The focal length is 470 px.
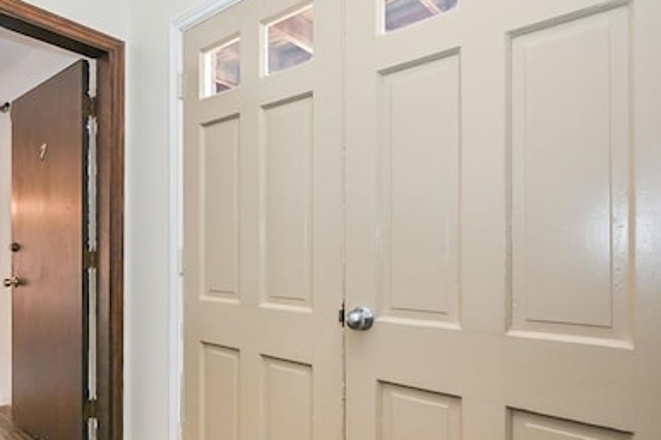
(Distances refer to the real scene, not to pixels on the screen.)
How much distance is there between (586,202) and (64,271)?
7.45 ft

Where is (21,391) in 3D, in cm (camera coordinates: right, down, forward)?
(-194, 108, 260)

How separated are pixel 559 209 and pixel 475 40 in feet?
1.57

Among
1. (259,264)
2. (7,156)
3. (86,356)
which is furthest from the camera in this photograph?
(7,156)

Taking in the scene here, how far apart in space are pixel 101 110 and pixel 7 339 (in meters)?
2.04

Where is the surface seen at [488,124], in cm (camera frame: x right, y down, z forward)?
(38, -24, 130)

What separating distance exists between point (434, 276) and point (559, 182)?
14.5 inches

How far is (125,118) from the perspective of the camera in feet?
7.18

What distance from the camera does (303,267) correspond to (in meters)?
1.60

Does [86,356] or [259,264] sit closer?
[259,264]

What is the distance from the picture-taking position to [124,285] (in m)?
2.14

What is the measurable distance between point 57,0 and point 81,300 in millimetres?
1403

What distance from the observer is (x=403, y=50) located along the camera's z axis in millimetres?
1427

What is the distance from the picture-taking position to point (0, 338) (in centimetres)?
301

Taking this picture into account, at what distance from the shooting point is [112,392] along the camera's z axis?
2.08 metres

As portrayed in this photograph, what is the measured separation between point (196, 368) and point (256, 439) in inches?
15.5

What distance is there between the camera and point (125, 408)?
2.13m

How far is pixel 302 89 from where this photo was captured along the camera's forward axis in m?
1.62

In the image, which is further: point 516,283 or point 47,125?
point 47,125

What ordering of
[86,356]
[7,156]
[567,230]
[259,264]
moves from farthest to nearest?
1. [7,156]
2. [86,356]
3. [259,264]
4. [567,230]

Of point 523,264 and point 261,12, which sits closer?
point 523,264

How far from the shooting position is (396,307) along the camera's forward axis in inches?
55.6

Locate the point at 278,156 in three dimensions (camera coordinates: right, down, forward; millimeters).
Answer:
(-197, -221, 1677)
